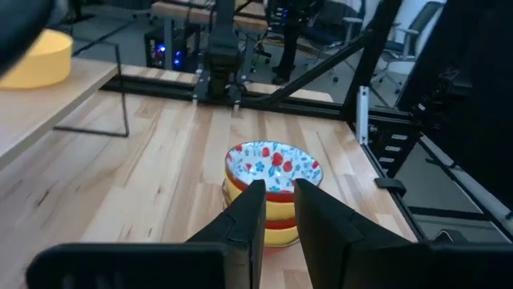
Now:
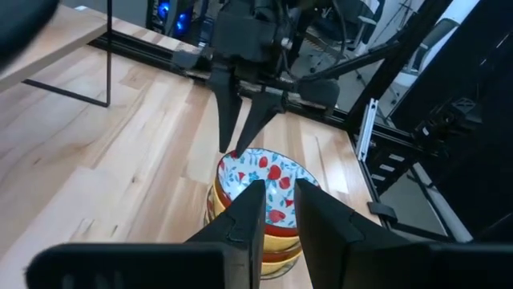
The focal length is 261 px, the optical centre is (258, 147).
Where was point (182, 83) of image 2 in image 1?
[187, 107]
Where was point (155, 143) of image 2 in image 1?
[172, 159]
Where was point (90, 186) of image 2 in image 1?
[124, 201]
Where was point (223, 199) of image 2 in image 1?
[236, 183]
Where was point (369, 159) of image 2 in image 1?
[372, 143]
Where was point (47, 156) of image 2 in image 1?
[85, 183]
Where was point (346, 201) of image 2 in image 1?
[353, 181]
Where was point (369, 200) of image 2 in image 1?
[376, 176]
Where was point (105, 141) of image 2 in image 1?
[130, 164]
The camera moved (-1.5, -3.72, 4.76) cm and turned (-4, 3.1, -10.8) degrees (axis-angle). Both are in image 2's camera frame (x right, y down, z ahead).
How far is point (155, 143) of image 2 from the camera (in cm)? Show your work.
Same point in image 1: (172, 159)
Lens distortion: small
With the camera's turn undone = (172, 159) rotated by (4, -3.1, 10.8) degrees = (157, 123)
Parallax in y = 123 − 143 = -20 px
Pixels from centre = 123 − 147 = -24 px
Depth = (focal length × move down − pixels from centre × move ahead) / parallax = (261 × (-3.72) − (-24) × 4.76) / (-20) = (-970.92 − (-114.24)) / (-20) = -856.68 / (-20) = 42.8 cm
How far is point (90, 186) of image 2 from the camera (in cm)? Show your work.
Same point in image 1: (124, 201)
Lens distortion: small
With the camera's turn undone = (124, 201) rotated by (4, -3.1, 10.8) degrees = (101, 156)
Parallax in y = 156 − 186 = -30 px
Pixels from centre = 156 − 147 = 9 px
Depth = (focal length × move down − pixels from centre × move ahead) / parallax = (261 × (-3.72) − 9 × 4.76) / (-30) = (-970.92 − 42.84) / (-30) = -1013.76 / (-30) = 33.8 cm
